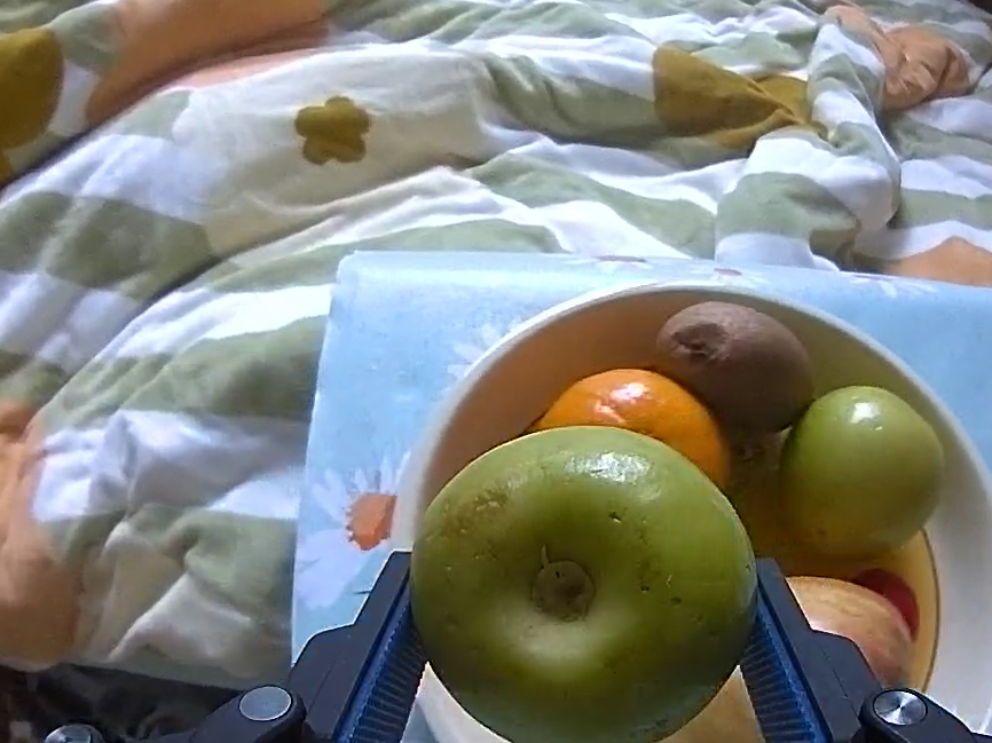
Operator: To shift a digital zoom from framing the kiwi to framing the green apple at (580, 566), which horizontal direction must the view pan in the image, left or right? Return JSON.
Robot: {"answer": "left"}
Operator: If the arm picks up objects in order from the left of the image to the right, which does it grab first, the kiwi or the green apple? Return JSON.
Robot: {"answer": "the green apple"}
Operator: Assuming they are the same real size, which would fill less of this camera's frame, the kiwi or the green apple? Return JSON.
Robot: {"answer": "the kiwi"}
